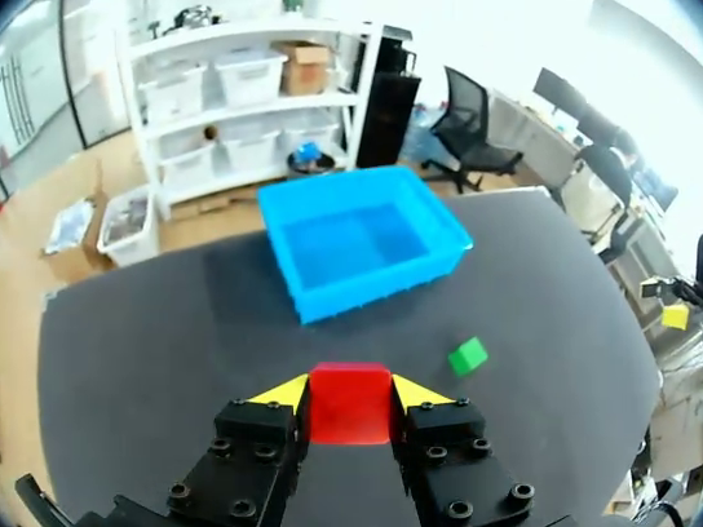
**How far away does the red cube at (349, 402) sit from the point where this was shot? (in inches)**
3.9 inches

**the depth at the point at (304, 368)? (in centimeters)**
26.4 centimeters

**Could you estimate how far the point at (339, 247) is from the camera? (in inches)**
14.6 inches

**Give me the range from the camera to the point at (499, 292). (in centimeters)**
37.5 centimeters

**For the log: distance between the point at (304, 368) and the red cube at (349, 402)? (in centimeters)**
17.9 centimeters

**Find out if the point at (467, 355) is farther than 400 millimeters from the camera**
no

